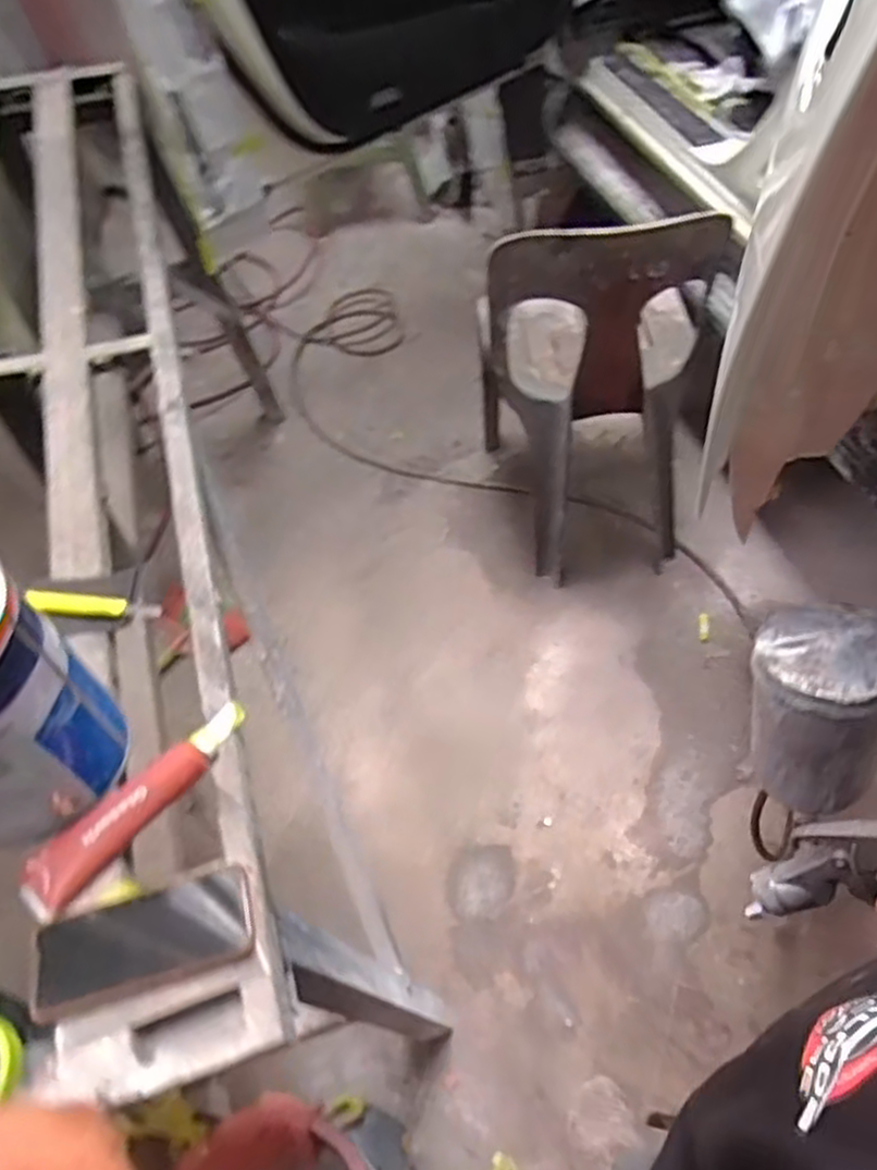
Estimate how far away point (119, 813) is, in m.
0.66
